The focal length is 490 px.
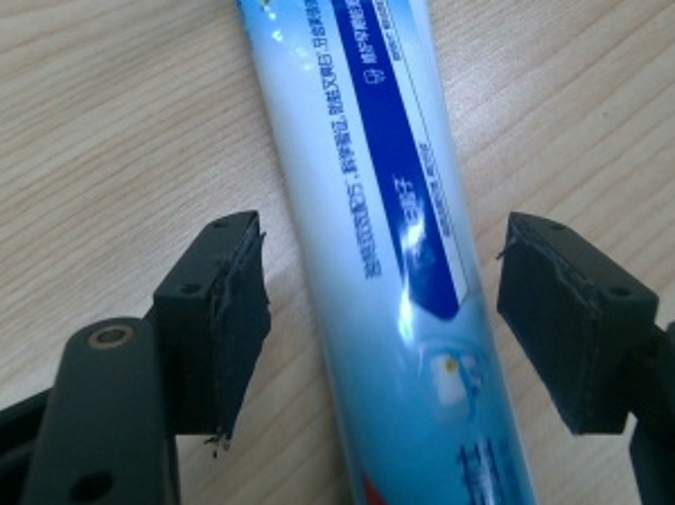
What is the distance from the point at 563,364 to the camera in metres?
0.083

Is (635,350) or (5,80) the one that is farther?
(5,80)

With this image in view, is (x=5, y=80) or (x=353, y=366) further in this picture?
(x=5, y=80)

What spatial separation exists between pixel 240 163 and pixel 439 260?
0.213 ft

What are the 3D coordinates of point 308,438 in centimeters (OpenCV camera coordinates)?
(-0.7, 4.7, 12.3)

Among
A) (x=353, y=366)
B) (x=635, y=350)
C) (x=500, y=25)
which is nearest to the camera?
(x=635, y=350)

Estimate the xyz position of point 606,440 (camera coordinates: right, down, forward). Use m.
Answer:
(0.072, 0.050, 0.127)

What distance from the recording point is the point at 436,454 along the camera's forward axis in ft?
0.303

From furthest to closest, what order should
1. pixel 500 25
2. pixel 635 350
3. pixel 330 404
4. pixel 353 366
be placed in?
pixel 500 25 → pixel 330 404 → pixel 353 366 → pixel 635 350

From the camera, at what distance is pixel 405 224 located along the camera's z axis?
104 millimetres

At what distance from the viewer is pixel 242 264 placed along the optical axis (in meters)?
0.089

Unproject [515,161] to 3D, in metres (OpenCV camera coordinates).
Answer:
(0.052, -0.027, 0.142)

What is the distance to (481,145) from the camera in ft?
0.466

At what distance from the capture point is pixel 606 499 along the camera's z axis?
0.406ft

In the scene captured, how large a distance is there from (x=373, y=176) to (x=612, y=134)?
8.7cm

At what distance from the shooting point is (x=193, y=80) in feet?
0.464

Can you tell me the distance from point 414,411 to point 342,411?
0.72 inches

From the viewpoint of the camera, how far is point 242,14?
0.438ft

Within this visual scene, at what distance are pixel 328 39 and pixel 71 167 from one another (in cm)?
7.7

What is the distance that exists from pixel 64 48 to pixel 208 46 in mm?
40

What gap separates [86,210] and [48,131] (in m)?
0.025

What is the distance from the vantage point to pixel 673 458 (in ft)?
0.213

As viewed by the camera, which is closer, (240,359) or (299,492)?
(240,359)
